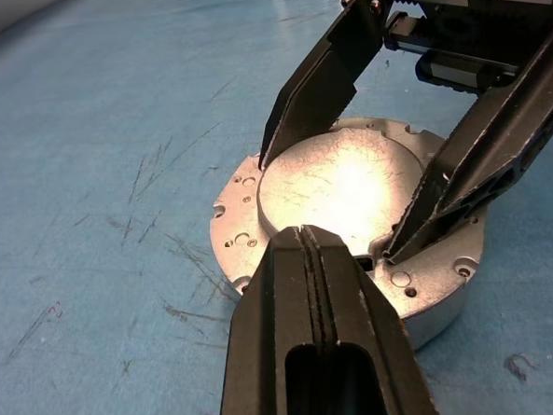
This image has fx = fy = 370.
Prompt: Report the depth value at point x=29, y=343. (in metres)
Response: Point x=29, y=343 sits 0.147 m from the camera.

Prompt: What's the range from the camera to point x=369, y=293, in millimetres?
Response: From the lens, point x=369, y=293 is about 72 mm away.

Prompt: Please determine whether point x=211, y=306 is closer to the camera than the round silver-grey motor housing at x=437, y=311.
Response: No.

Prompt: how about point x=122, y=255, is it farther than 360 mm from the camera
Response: No.

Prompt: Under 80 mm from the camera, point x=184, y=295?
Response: No.

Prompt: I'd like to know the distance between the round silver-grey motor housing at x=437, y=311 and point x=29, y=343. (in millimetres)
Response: The direct distance between the round silver-grey motor housing at x=437, y=311 and point x=29, y=343 works out to 155 mm.

